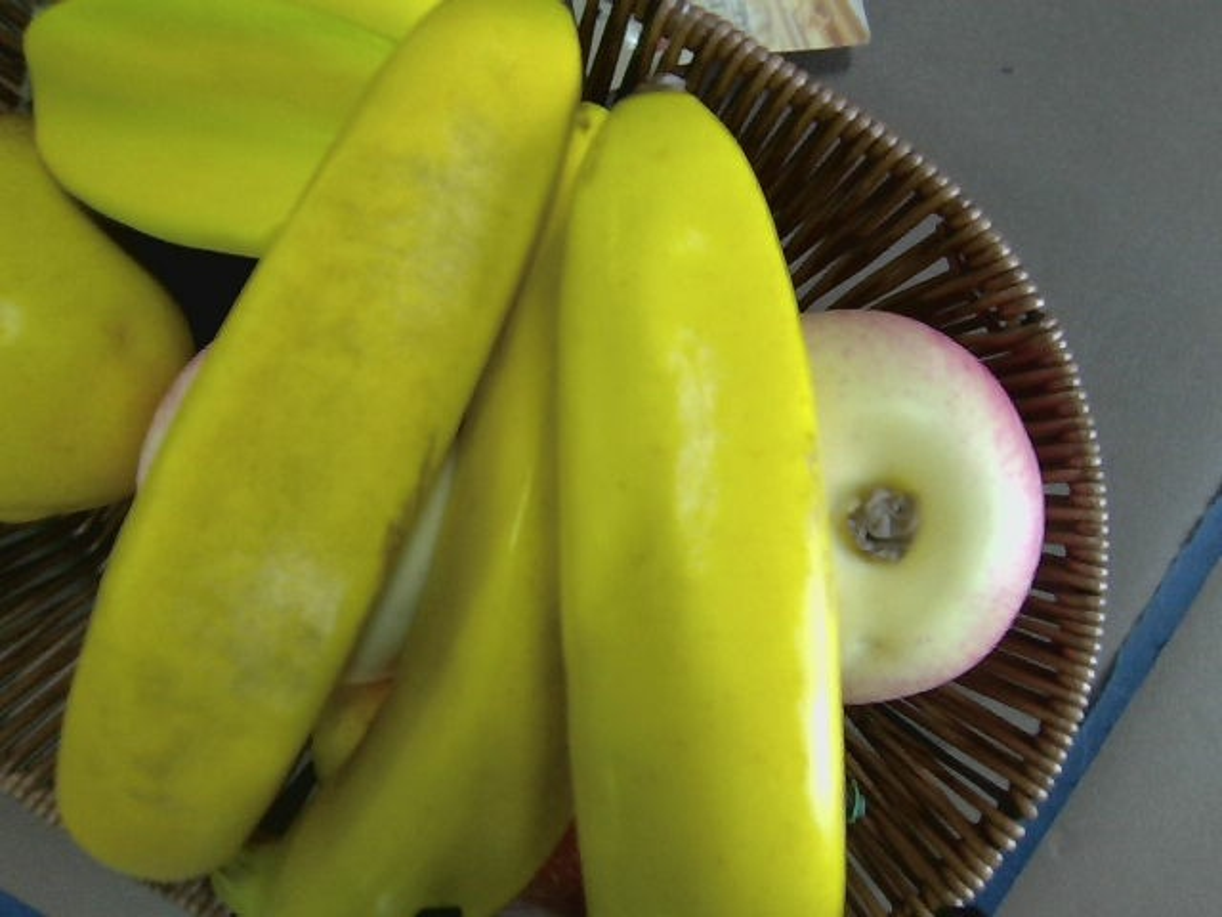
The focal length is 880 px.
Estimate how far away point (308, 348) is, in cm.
12.6
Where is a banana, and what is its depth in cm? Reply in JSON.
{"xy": [308, 440], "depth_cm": 12.4}
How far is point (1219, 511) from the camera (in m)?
0.235
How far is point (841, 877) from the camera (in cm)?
11.5
